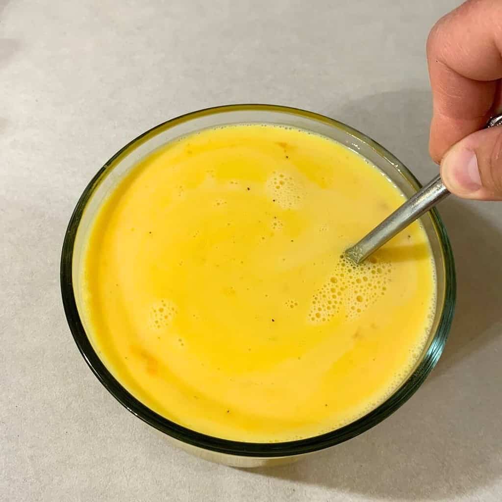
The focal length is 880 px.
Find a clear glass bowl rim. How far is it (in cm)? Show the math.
Pixel: (235, 444)
Endpoints: (60, 272), (439, 354)
Apparent size = sqrt((439 - 60)^2 + (354 - 272)^2) = 388 px
Real size: about 14.3 cm
Depth = focal length * real size / apparent size = 880 * 14.3 / 388 = 32.4 cm
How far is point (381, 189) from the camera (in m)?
0.383
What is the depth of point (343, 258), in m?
0.360
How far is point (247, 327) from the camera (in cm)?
34.4
